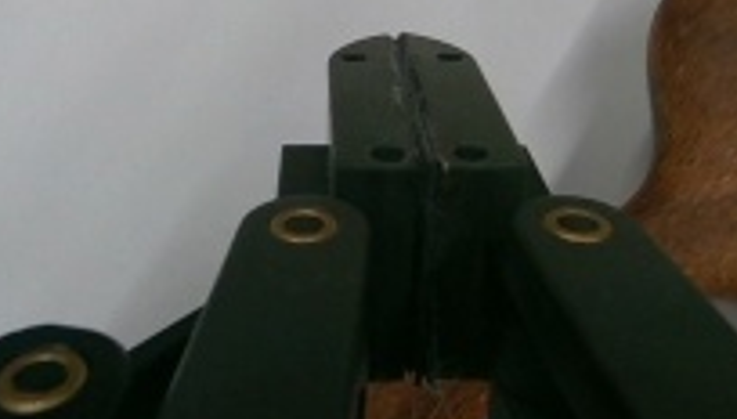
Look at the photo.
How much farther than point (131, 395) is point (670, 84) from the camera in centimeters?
7 centimetres
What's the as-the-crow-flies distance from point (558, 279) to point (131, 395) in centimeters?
4 centimetres
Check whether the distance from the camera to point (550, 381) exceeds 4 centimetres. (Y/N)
Y
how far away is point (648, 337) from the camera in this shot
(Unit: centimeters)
6 centimetres
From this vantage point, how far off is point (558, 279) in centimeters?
7 centimetres
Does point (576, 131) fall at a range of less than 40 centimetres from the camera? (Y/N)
Y
